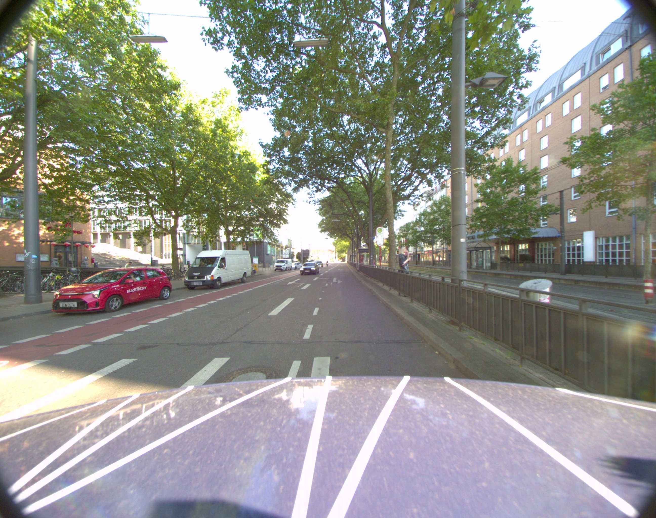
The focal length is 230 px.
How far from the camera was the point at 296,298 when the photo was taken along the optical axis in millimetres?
10335

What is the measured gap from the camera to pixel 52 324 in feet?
22.4

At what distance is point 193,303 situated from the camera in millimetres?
9731

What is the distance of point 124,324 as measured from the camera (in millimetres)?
6687

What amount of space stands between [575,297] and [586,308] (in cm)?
304

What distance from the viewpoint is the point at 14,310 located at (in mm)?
8169

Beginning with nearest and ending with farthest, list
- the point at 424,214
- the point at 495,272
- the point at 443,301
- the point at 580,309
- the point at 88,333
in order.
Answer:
the point at 443,301 → the point at 88,333 → the point at 580,309 → the point at 495,272 → the point at 424,214

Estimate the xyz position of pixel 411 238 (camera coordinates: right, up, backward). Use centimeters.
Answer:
(1669, 473, -4655)

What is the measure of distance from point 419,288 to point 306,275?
784 inches

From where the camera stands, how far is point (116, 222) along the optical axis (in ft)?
62.3

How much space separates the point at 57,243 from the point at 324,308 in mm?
13599

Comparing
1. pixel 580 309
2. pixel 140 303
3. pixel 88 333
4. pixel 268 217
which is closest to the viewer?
pixel 88 333

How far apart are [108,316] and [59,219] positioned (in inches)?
298

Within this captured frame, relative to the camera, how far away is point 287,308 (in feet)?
26.5

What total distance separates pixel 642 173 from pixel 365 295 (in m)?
16.8

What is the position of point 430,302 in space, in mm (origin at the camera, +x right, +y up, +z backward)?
(2448, -989, -5584)

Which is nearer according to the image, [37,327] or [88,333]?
[88,333]

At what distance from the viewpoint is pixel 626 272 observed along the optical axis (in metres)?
13.5

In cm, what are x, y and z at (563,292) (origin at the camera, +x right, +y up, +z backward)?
(1152, -149, -1134)

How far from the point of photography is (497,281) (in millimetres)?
16701

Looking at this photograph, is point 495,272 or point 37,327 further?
point 495,272

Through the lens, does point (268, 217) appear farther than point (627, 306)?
Yes

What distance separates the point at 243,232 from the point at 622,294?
32.9m
